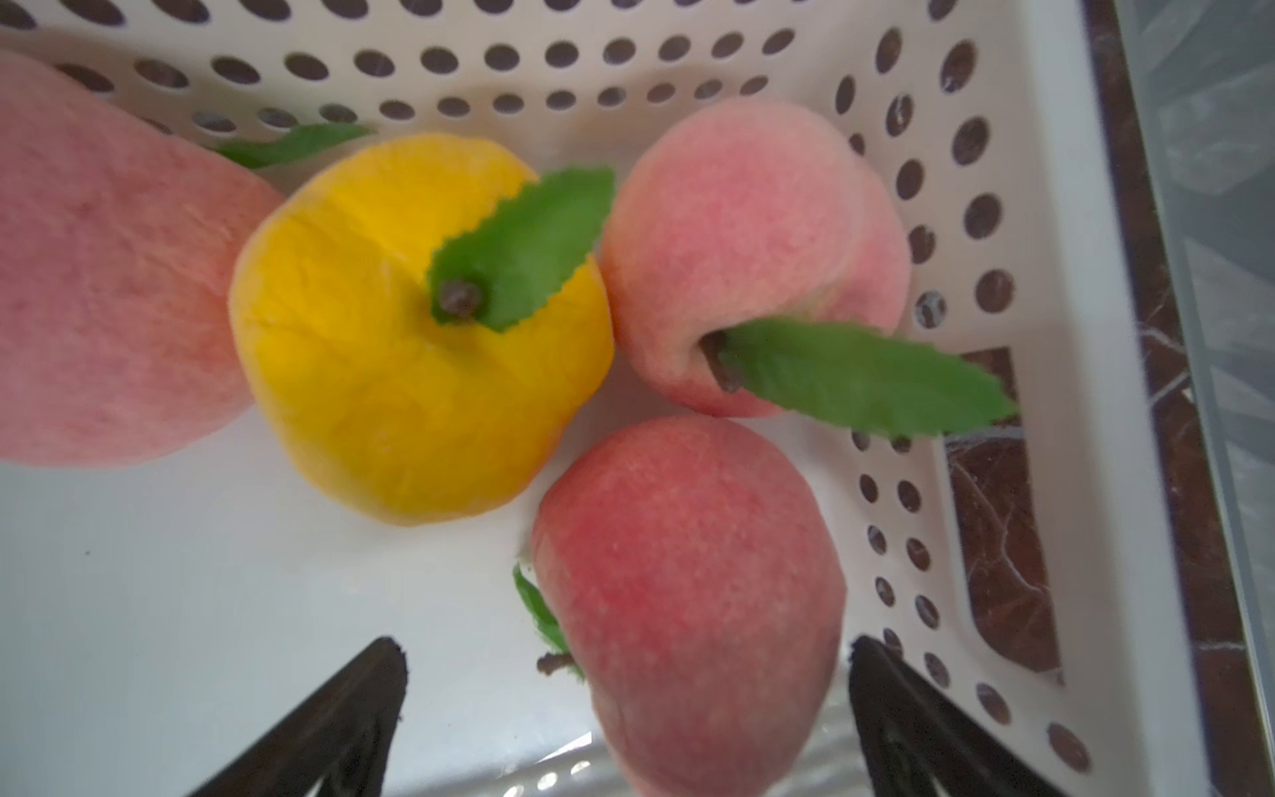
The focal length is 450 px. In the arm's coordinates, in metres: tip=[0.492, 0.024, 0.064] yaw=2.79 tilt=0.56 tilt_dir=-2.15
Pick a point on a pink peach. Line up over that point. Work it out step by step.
Pink peach: pixel (688, 586)
Spot straight below the gripper: (625, 656)
Offset right in the picture ≈ 0.009 m
Offset up in the picture ≈ 0.018 m
Picture right, in the arm's axes = (cos(yaw), sin(yaw)) = (cos(2.79), sin(2.79)) = (-0.939, 0.344)
Picture up, in the arm's axes = (-sin(yaw), cos(yaw)) = (-0.344, -0.939)
Move = offset right × picture right + offset up × picture up = 0.009 × (-0.939, 0.344) + 0.018 × (-0.344, -0.939) = (-0.015, -0.014) m
New position = tip + move = (0.492, 0.024) + (-0.015, -0.014) = (0.477, 0.010) m
Length of the move = √((-0.015)² + (-0.014)²) = 0.021 m
Lined up before moving (within 0.02 m)? 0.021 ≥ 0.02, so no
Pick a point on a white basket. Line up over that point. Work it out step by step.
White basket: pixel (483, 61)
Spot straight below the gripper: (625, 656)
Offset right in the picture ≈ -0.035 m
Offset up in the picture ≈ 0.130 m
Picture right, in the arm's axes = (cos(yaw), sin(yaw)) = (cos(2.79), sin(2.79)) = (-0.939, 0.344)
Picture up, in the arm's axes = (-sin(yaw), cos(yaw)) = (-0.344, -0.939)
Move = offset right × picture right + offset up × picture up = -0.035 × (-0.939, 0.344) + 0.130 × (-0.344, -0.939) = (-0.012, -0.134) m
New position = tip + move = (0.492, 0.024) + (-0.012, -0.134) = (0.480, -0.110) m
Length of the move = √((-0.012)² + (-0.134)²) = 0.135 m
Lined up before moving (within 0.02 m)? 0.135 ≥ 0.02, so no
